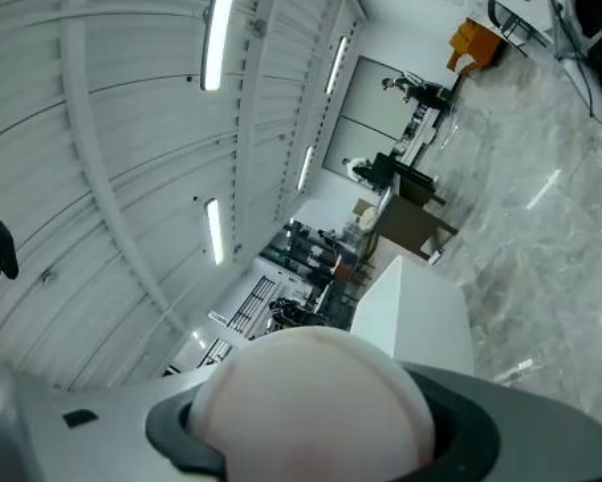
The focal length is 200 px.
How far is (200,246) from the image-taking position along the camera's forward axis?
3.042 m

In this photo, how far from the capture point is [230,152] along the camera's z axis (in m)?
2.698

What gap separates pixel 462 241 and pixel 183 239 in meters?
3.250

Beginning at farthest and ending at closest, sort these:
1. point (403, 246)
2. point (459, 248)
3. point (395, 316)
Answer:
point (403, 246)
point (459, 248)
point (395, 316)

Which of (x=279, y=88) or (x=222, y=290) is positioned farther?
(x=222, y=290)

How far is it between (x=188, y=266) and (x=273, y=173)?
2541mm

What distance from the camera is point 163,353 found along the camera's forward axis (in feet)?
9.033

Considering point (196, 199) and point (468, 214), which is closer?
point (468, 214)

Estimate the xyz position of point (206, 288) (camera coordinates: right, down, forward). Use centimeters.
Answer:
(-184.9, 89.3, 366.2)

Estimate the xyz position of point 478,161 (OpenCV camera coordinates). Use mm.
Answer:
(1887, -925, 1672)

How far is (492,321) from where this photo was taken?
78.6 centimetres

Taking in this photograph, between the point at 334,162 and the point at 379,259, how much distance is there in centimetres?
309.6

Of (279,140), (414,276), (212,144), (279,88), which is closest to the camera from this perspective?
(414,276)

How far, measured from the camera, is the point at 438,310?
0.994 metres

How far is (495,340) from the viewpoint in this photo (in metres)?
0.704

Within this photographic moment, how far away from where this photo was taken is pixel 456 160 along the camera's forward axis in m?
2.266

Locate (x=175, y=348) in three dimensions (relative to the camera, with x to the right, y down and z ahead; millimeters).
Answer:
(-2210, 1794, 2912)

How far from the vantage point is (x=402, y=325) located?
2.826 ft

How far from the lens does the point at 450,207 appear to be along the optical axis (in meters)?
1.972

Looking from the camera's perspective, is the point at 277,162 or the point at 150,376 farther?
the point at 277,162

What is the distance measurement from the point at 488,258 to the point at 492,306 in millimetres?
381

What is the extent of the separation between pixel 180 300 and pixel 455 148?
4.957 meters

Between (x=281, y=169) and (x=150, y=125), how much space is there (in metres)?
3.242
